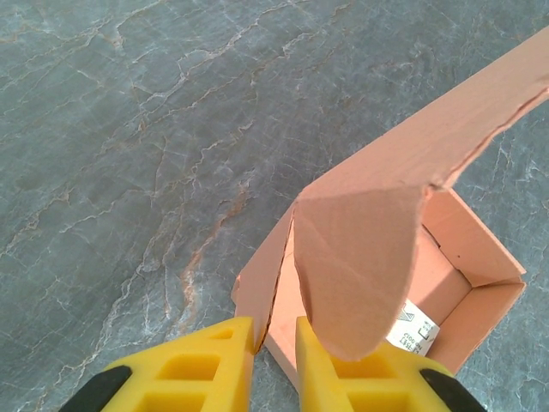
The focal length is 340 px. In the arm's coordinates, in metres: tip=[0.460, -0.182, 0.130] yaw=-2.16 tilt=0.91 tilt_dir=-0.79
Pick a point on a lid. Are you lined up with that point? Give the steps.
Lid: at (480, 112)
Spot straight below the gripper: (274, 331)
Offset right in the picture ≈ 0.025 m
Offset up in the picture ≈ 0.032 m
Picture right, in the arm's axes = (cos(yaw), sin(yaw)) = (cos(-2.16), sin(-2.16)) = (-0.556, -0.831)
Picture up, in the arm's axes = (-sin(yaw), cos(yaw)) = (0.831, -0.556)
Move = offset right × picture right + offset up × picture up = 0.025 × (-0.556, -0.831) + 0.032 × (0.831, -0.556) = (0.013, -0.039) m
Target = tip + move = (0.460, -0.182) + (0.013, -0.039) = (0.473, -0.221) m
Length of the move = √(0.013² + (-0.039)²) = 0.041 m
Lined up (within 0.02 m)? 0.041 ≥ 0.02, so no
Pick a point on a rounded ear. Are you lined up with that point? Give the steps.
Rounded ear: at (360, 257)
Spot straight below the gripper: (274, 331)
Offset right in the picture ≈ 0.004 m
Offset up in the picture ≈ 0.008 m
Picture right, in the arm's axes = (cos(yaw), sin(yaw)) = (cos(-2.16), sin(-2.16)) = (-0.556, -0.831)
Picture up, in the arm's axes = (-sin(yaw), cos(yaw)) = (0.831, -0.556)
Move = offset right × picture right + offset up × picture up = 0.004 × (-0.556, -0.831) + 0.008 × (0.831, -0.556) = (0.004, -0.008) m
Target = tip + move = (0.460, -0.182) + (0.004, -0.008) = (0.464, -0.190) m
Length of the move = √(0.004² + (-0.008)²) = 0.009 m
Lined up (within 0.02 m)? 0.009 < 0.02, so yes
